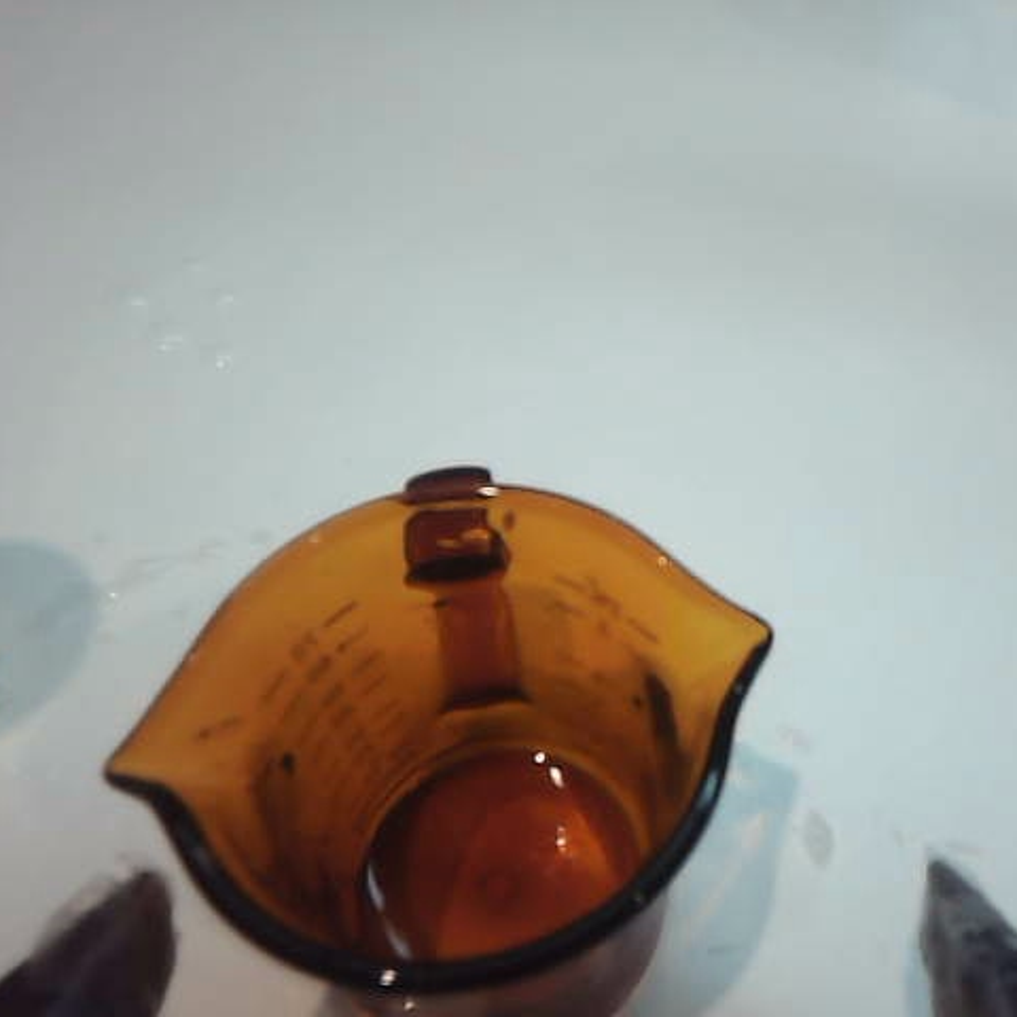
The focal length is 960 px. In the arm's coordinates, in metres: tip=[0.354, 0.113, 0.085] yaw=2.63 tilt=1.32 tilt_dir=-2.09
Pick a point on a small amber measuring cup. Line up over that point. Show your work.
Small amber measuring cup: at (452, 721)
Going straight down, the gripper lands: below the picture
Error right in the picture ≈ -0.019 m
Error up in the picture ≈ 0.041 m
Picture right, in the arm's axes = (cos(yaw), sin(yaw)) = (cos(2.63), sin(2.63)) = (-0.872, 0.490)
Picture up, in the arm's axes = (-sin(yaw), cos(yaw)) = (-0.490, -0.872)
Move = error right × picture right + error up × picture up = -0.019 × (-0.872, 0.490) + 0.041 × (-0.490, -0.872) = (-0.004, -0.045) m
Target = tip + move = (0.354, 0.113) + (-0.004, -0.045) = (0.350, 0.068) m
Length of the move = √((-0.004)² + (-0.045)²) = 0.045 m
Lined up before moving (within 0.02 m)? 0.045 ≥ 0.02, so no
